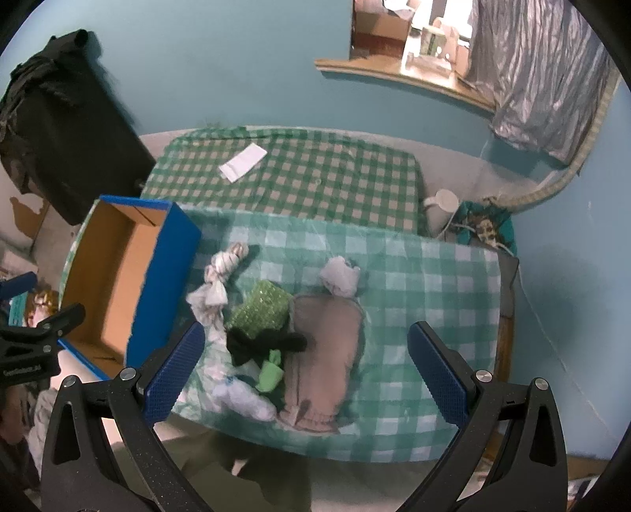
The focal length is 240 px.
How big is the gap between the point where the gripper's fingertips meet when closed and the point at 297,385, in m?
0.225

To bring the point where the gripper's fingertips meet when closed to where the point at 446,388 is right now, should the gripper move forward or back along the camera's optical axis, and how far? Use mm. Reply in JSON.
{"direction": "back", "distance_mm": 60}

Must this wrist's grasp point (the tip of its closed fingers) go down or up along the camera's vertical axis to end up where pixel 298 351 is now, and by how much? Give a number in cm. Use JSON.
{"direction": "down", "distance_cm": 9.9}

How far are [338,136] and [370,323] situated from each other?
800 mm

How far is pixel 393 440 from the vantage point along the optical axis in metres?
0.299

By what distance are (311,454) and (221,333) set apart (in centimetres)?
25.9

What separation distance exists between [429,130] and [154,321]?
1027 millimetres

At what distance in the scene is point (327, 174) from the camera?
89.0cm

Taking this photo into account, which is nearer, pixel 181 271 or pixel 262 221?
pixel 181 271

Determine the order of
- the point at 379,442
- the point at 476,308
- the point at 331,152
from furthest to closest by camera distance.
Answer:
the point at 331,152, the point at 476,308, the point at 379,442

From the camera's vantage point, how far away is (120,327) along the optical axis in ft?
1.260

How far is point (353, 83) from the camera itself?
26.19 inches

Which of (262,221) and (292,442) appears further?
(262,221)

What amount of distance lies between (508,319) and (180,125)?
1.862m

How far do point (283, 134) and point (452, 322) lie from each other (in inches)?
35.89

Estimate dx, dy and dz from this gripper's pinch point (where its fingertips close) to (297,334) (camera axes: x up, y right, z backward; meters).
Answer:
(-0.076, -0.012, -0.206)

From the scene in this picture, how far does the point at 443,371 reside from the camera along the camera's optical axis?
0.073 m

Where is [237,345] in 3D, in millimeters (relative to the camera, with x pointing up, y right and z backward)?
(-134, -101, -334)

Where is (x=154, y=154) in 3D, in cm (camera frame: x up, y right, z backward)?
(60.3, -91.1, -116.9)

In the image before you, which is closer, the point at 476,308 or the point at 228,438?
the point at 228,438

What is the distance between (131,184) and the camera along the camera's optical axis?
1.079 metres

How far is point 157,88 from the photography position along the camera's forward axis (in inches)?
28.17

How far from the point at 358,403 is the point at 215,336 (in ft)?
0.855

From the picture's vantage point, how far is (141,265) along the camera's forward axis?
43.1 cm

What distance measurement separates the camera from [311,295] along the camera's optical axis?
0.373 metres

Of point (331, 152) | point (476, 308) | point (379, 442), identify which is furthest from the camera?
point (331, 152)

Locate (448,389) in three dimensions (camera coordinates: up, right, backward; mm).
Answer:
(-49, 52, -67)
